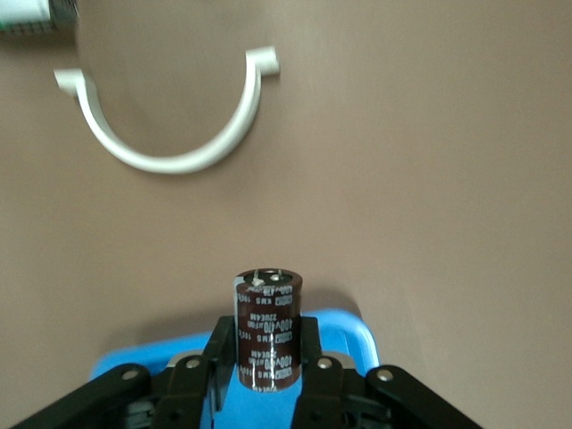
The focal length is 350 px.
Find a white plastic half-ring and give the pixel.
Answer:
[171,164]

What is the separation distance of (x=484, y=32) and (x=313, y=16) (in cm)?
15.0

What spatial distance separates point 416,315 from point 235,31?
309mm

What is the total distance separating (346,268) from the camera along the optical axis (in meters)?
0.321

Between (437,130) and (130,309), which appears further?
(130,309)

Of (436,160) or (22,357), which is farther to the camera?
(22,357)

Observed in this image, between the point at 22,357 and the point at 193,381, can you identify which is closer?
the point at 193,381

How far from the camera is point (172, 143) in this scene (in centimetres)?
32.5

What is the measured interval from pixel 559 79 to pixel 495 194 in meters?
0.111

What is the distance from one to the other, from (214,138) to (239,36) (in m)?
0.095

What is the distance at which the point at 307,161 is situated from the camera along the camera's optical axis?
31.7 cm

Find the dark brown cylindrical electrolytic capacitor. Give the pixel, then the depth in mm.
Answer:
(266,326), 136 mm

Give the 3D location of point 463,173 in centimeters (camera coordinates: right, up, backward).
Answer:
(15.6, 4.0, -30.8)

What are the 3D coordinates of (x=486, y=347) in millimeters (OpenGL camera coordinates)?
(182, -119, -316)

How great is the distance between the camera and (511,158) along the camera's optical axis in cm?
30.4

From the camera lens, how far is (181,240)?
33.0cm

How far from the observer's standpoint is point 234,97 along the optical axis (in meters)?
0.318

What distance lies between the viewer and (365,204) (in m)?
0.316

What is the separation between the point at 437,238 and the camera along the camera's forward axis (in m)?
0.313
